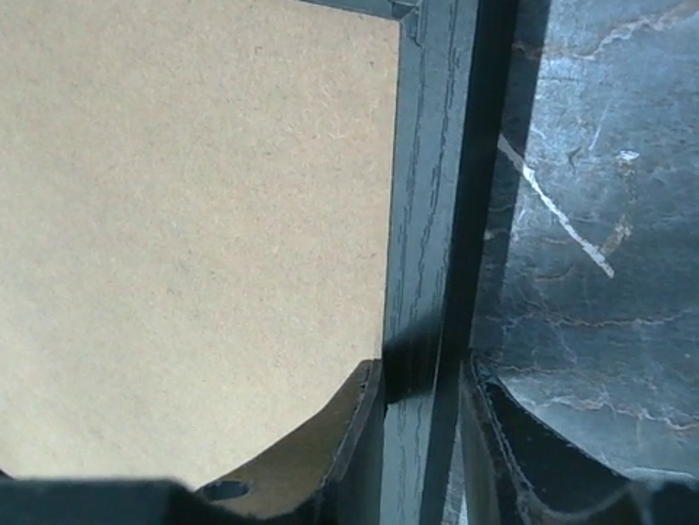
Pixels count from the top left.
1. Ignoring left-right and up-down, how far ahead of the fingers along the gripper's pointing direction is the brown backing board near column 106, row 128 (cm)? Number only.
6.9
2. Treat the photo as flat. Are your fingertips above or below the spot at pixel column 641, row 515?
above
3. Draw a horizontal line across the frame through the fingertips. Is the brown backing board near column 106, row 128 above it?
yes
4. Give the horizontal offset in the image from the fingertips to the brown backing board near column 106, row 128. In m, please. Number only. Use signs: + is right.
-0.091
